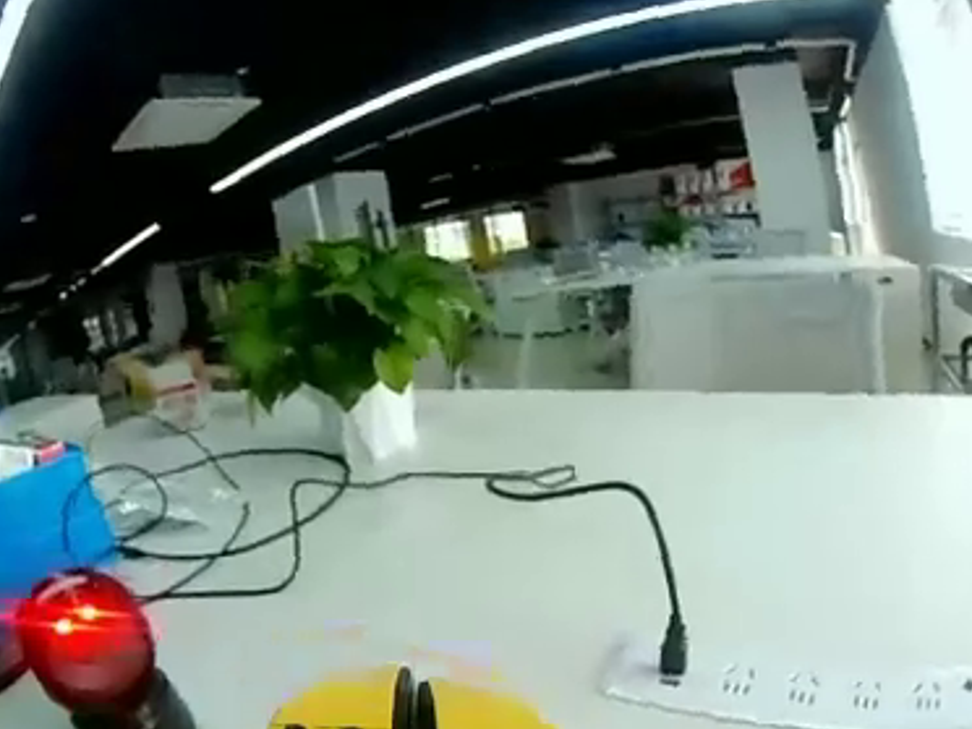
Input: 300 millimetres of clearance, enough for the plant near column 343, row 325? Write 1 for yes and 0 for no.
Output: 1
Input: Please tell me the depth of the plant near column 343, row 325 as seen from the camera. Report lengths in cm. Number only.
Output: 66
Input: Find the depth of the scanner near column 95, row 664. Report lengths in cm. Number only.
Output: 25
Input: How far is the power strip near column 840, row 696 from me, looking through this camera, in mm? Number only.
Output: 222
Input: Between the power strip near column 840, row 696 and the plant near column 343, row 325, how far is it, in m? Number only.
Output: 0.62
